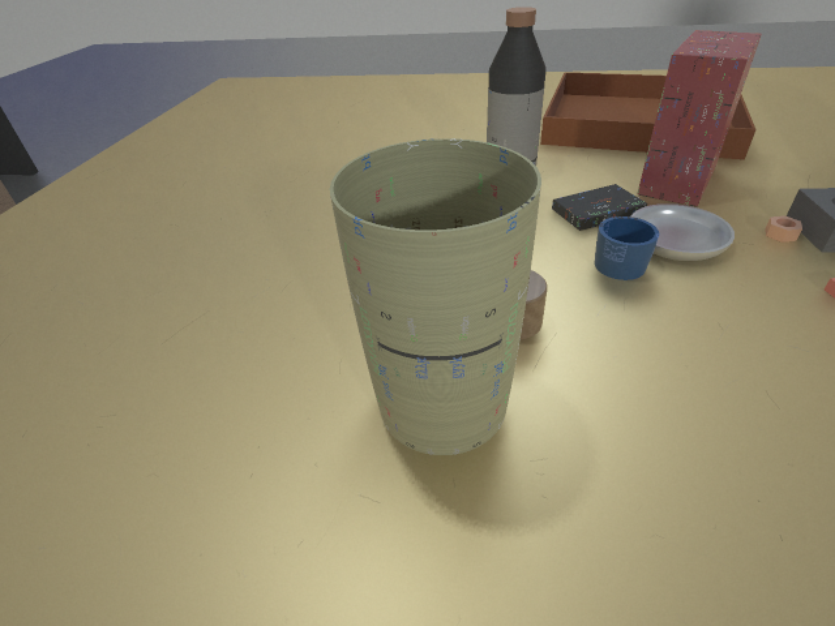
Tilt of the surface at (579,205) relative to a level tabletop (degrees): 0 degrees
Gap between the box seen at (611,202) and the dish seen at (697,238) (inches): 0.3 inches
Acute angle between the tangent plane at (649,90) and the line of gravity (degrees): 1 degree
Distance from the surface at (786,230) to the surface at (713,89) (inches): 6.0 inches
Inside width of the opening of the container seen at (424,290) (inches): 3.9 inches
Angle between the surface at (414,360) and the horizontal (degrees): 88 degrees
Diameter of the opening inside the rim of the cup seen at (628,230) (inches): 1.7 inches
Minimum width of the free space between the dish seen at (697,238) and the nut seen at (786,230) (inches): 1.6 inches
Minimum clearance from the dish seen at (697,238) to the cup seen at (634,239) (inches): 0.3 inches
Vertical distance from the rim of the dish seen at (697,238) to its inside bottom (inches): 0.5 inches
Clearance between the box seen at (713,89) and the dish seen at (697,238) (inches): 1.3 inches
